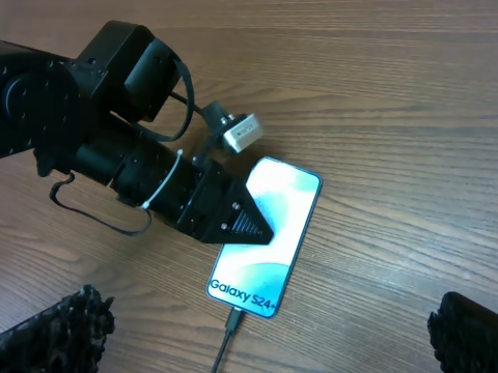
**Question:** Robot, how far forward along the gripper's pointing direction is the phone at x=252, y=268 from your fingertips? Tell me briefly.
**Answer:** Close to 218 millimetres.

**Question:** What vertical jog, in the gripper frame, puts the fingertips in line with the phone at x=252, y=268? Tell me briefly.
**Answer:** You'd move 159 millimetres down.

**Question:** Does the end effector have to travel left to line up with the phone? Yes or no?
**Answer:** yes

